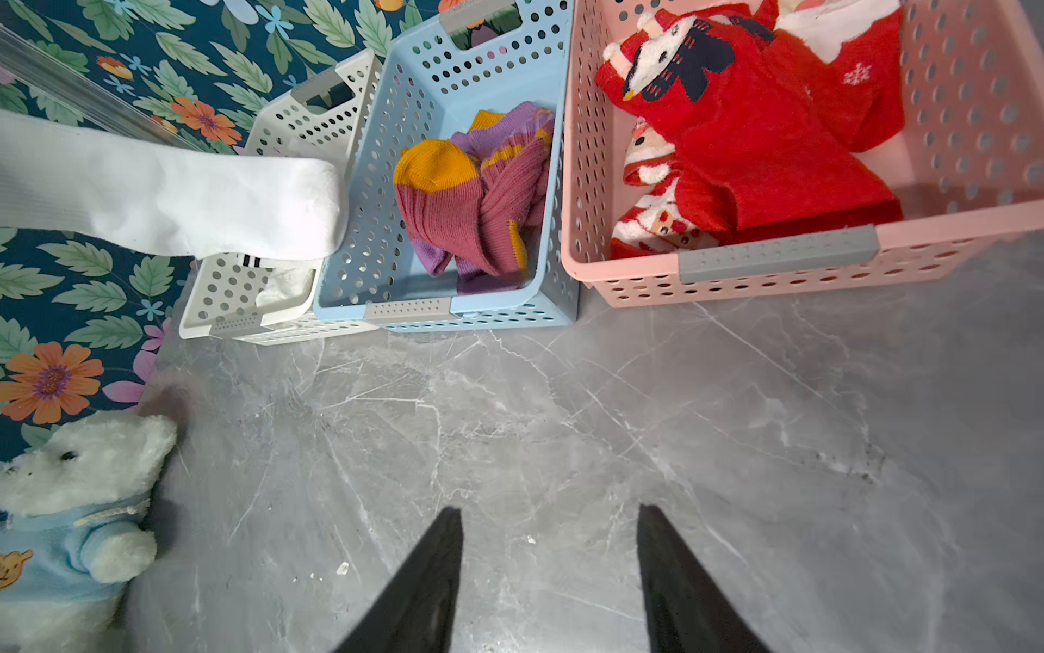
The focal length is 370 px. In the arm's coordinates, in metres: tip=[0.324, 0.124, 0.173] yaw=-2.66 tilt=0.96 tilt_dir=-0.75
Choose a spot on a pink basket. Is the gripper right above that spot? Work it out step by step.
Pink basket: at (962, 166)
Spot straight below the gripper: (650, 507)
Gap right in the image ≈ 0.184 m
Gap up in the image ≈ 0.155 m
Image right, in the arm's axes = (cos(yaw), sin(yaw)) = (cos(-2.66), sin(-2.66)) = (-0.886, -0.463)
Image up, in the arm's axes = (-sin(yaw), cos(yaw)) = (0.463, -0.886)
Move = gap right × image right + gap up × image up = 0.184 × (-0.886, -0.463) + 0.155 × (0.463, -0.886) = (-0.091, -0.223) m
Goal = tip + move = (0.324, 0.124) + (-0.091, -0.223) = (0.233, -0.099) m
Distance to move = √((-0.091)² + (-0.223)²) = 0.241 m
Lined up (within 0.02 m)? 0.241 ≥ 0.02, so no
